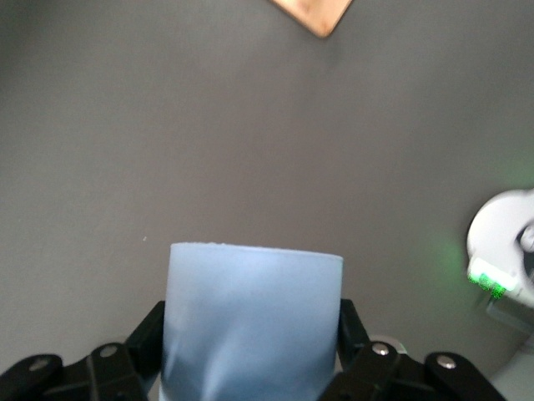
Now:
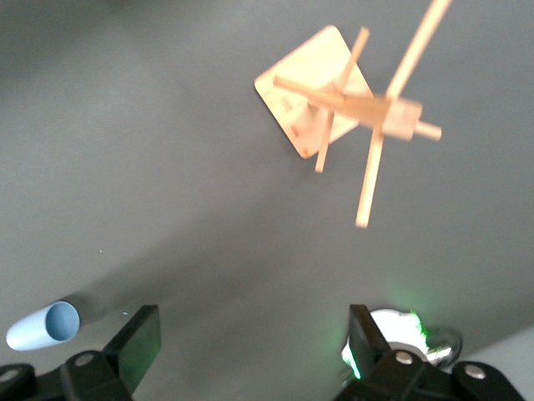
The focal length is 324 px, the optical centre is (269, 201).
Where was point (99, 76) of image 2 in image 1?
[76, 35]
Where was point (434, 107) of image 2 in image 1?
out of view
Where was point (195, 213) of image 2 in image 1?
[229, 152]
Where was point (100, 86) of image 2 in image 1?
[81, 45]
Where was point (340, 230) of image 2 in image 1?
[404, 110]
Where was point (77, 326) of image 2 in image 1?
hidden
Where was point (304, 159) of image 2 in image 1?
[324, 38]
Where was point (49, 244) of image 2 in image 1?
[89, 249]
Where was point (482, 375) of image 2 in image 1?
on the gripper
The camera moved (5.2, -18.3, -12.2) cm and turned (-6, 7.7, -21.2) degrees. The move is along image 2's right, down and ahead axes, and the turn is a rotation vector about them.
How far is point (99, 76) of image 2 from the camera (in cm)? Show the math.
In image 1: (76, 35)
Lens distortion: small
Without the rotation = (76, 35) rotated by (6, -7.7, 21.2) degrees = (90, -106)
Parallax in y = -106 - 76 = -182 px
Pixels from centre = -106 - 201 = -307 px
Depth = (focal length * move down - pixels from centre * move ahead) / parallax = (324 * (-18.3) - (-307) * (-12.2)) / (-182) = (-5929.2 - 3745.4) / (-182) = -9674.6 / (-182) = 53.2 cm
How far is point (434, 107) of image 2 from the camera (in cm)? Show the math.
In image 1: out of view, so can't triangulate
Estimated depth ≈ 57.9 cm
